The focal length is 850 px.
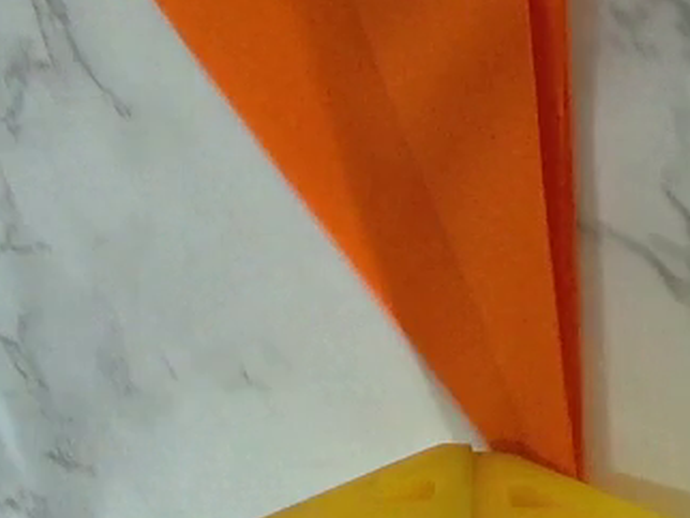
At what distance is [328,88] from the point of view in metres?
0.097

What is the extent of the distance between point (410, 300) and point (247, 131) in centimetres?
3.3

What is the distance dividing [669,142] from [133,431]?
10.5cm

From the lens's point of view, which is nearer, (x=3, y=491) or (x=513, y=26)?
(x=513, y=26)

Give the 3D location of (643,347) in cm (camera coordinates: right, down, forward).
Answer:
(2.8, 0.9, 7.9)

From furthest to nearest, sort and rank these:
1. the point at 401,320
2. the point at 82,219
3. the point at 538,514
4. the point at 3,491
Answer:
the point at 3,491 > the point at 82,219 > the point at 401,320 > the point at 538,514

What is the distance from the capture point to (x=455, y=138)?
85 mm

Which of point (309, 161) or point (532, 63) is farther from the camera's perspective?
point (309, 161)

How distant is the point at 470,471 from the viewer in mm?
85

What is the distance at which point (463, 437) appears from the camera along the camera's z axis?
0.319 feet

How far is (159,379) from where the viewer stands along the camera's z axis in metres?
0.138

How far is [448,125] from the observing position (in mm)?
85

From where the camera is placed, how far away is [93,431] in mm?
156

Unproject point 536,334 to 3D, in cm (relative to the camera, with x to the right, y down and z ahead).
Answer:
(1.9, 0.8, 8.3)

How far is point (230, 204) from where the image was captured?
0.382ft

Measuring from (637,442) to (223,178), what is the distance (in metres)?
0.064

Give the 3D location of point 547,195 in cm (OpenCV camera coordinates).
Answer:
(2.0, -0.6, 8.0)

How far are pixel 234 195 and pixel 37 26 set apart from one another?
0.169 feet

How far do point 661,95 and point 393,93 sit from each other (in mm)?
29

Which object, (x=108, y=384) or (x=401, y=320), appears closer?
(x=401, y=320)

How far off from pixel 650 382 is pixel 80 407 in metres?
0.109

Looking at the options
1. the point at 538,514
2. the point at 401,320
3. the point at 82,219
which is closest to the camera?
the point at 538,514

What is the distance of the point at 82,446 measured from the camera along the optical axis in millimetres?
160
